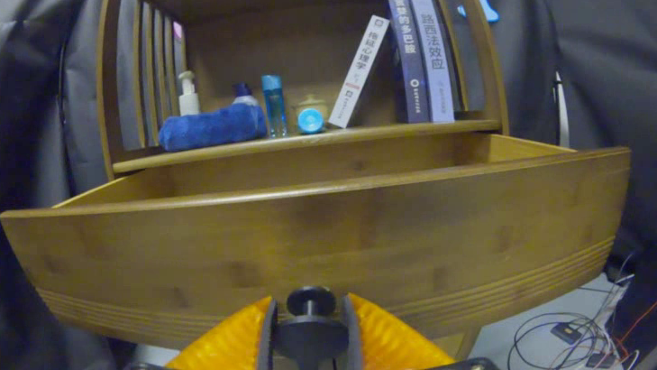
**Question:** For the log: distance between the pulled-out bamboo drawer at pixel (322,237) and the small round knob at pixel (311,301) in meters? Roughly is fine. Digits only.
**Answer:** 0.04

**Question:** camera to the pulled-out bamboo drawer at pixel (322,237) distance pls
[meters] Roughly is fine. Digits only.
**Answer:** 0.14

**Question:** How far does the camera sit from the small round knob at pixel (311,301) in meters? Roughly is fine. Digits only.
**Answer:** 0.14

